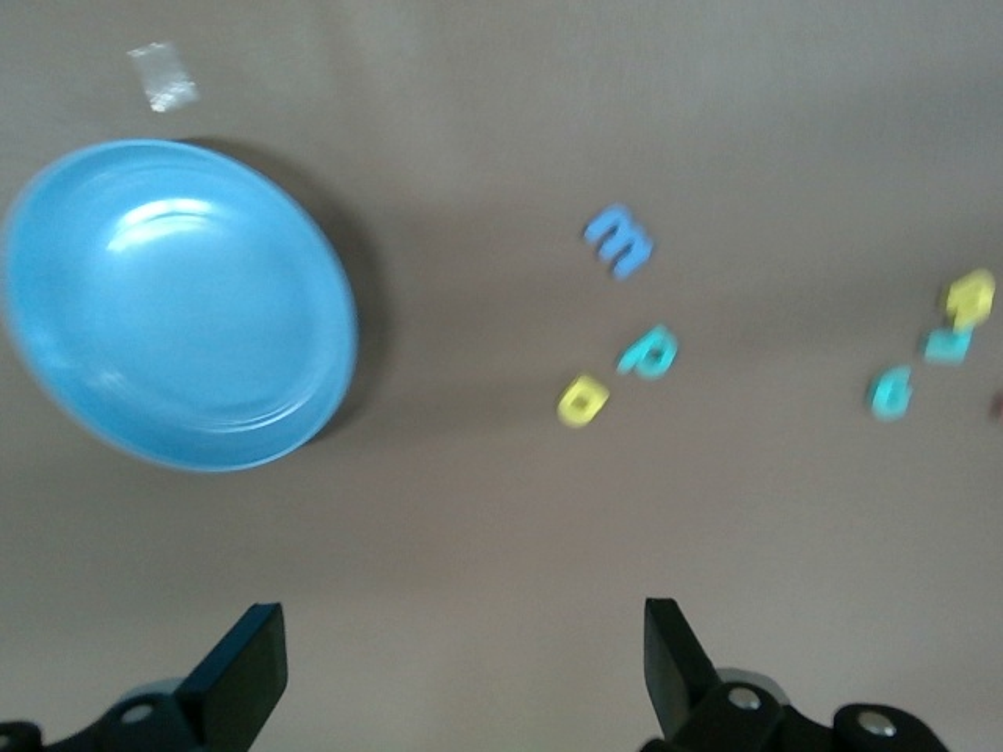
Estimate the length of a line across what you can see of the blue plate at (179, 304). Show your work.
Physical span ≈ 19.6 cm
Edges: (180, 144), (180, 466)
Apparent span = 466 − 144 = 322 px
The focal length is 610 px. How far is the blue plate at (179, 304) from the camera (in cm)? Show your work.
Distance from the camera = focal length × physical span / apparent span = 610 × 19.6 / 322 = 37.1 cm
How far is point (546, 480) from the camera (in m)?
0.416
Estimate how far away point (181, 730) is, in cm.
9.8
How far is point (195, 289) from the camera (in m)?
0.362
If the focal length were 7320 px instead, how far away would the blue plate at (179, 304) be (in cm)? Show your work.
Distance from the camera = focal length × physical span / apparent span = 7320 × 19.6 / 322 = 445.6 cm
